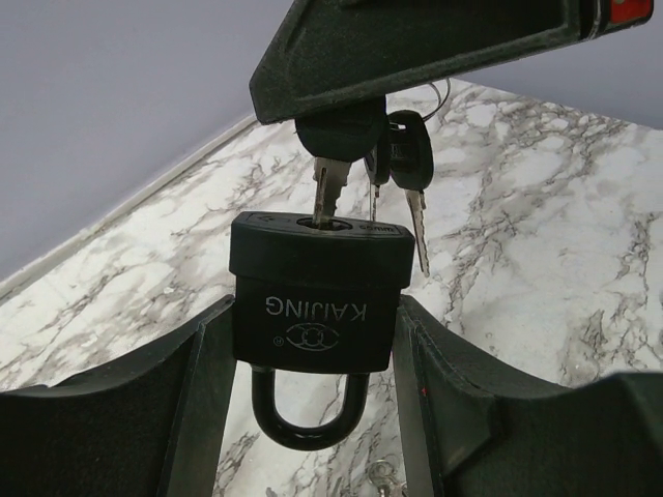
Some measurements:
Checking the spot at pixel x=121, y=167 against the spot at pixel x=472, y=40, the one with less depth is the spot at pixel x=472, y=40.
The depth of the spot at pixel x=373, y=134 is 11.8cm.
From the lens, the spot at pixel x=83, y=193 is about 50.2cm away.
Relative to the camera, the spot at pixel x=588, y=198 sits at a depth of 43.4cm.
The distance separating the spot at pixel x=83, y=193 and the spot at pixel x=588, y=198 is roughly 59.2cm.
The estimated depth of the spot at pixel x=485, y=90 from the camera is 59.3cm.
